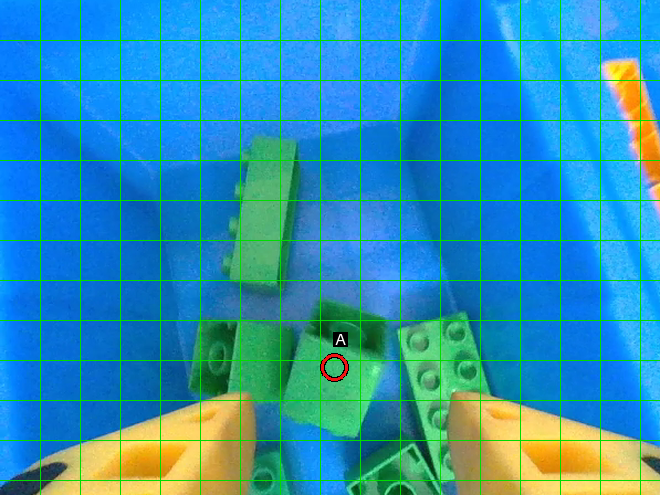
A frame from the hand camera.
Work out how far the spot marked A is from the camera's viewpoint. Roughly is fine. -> 16 cm
